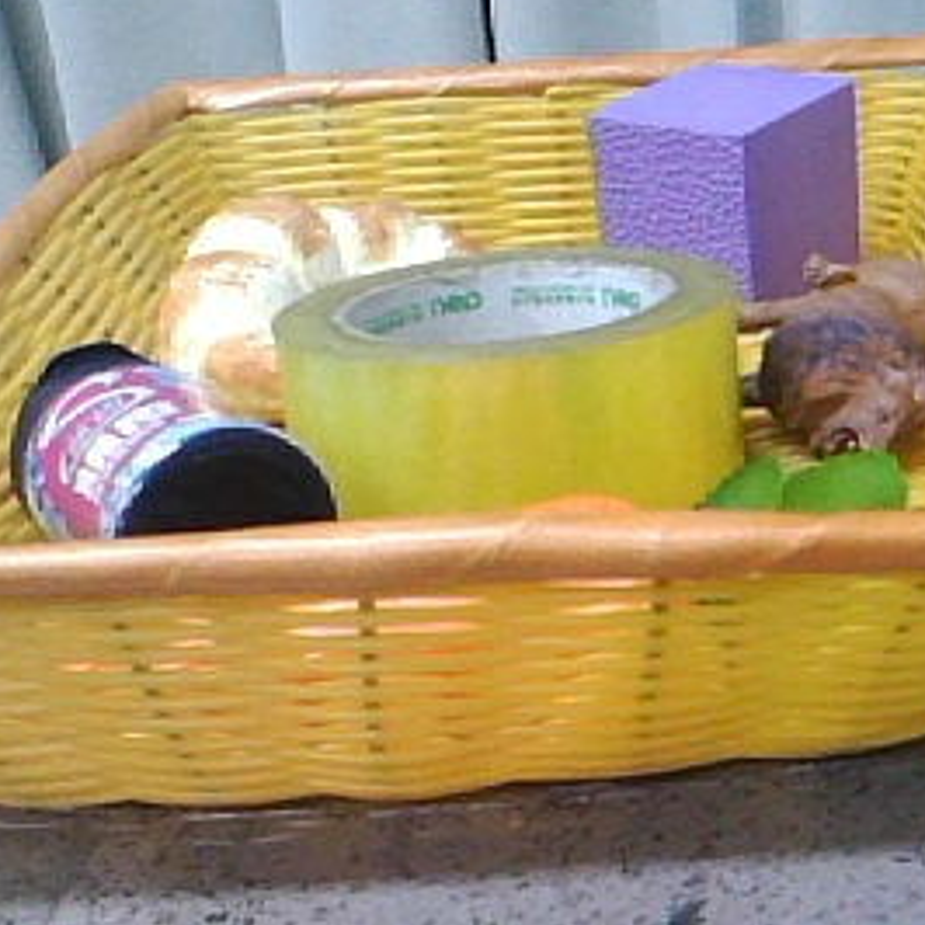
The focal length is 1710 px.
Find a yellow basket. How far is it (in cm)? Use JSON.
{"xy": [391, 658], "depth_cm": 26.7}
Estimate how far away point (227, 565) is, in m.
0.252
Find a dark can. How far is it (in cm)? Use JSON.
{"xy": [144, 453], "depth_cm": 33.7}
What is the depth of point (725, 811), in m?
0.302
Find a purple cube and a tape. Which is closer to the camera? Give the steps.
Purple cube: at (732, 172), depth: about 49.5 cm
Tape: at (512, 377), depth: about 36.0 cm
Comparison: 36.0 < 49.5
Closer to the camera: tape
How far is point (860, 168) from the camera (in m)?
0.538
